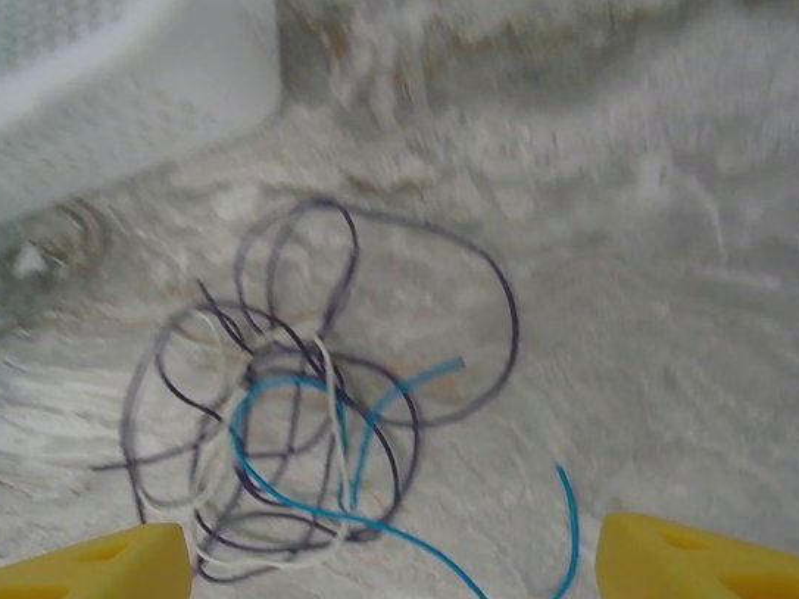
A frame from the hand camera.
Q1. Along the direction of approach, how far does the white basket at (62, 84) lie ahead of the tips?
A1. 4.0in.

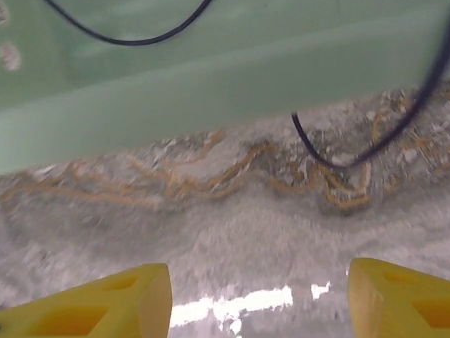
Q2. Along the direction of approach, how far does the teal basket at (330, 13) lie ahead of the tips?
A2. 2.8in.

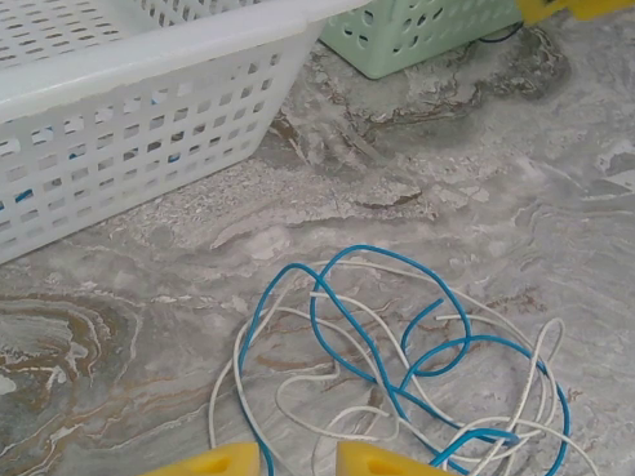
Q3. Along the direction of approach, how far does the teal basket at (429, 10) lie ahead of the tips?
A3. 10.8in.

